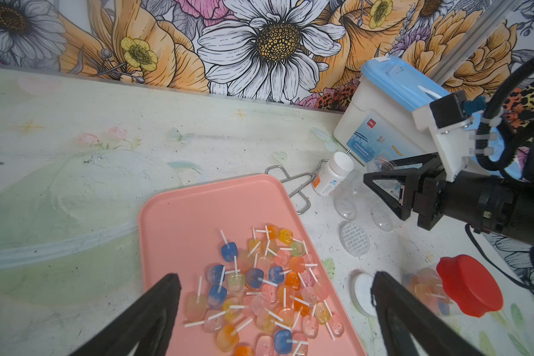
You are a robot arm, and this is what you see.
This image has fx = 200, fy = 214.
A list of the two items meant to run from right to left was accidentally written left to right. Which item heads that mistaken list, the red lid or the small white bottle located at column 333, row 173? The small white bottle
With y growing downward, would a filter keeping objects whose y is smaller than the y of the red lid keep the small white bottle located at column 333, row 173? Yes
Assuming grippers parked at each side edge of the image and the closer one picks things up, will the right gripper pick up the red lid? Yes
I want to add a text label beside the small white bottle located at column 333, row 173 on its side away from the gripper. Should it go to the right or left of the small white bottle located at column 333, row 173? Right
